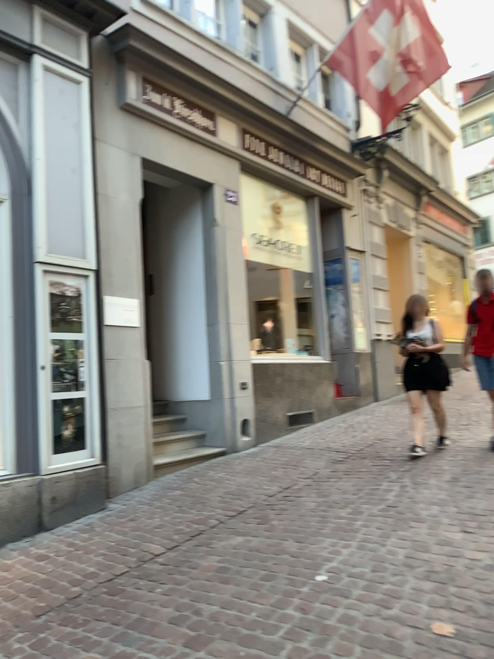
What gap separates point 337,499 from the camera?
12.9ft

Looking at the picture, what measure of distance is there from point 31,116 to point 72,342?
1.83 m

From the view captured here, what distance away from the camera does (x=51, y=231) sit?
14.4ft

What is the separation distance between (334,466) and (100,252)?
2.81 m

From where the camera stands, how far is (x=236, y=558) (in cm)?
308

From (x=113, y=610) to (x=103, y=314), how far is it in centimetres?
271

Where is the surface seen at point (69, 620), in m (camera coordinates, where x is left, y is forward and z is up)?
(0.84, 2.60, -1.42)

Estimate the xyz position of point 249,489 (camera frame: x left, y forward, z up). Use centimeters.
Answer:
(-3, 449, -137)

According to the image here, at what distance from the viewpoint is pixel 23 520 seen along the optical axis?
389 centimetres

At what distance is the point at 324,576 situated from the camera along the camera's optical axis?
272 cm

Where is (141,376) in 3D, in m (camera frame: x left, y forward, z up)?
(0.96, 4.99, -0.49)

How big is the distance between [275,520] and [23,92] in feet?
12.4

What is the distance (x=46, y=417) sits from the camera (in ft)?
13.5

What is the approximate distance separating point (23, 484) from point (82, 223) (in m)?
2.13

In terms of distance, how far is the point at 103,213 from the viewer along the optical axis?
4859 millimetres

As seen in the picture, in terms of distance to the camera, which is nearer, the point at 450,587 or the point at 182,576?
the point at 450,587

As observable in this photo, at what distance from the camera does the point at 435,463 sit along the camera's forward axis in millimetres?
4496

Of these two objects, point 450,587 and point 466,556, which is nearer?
point 450,587

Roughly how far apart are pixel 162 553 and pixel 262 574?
0.76 metres

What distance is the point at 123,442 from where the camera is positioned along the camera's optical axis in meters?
4.86
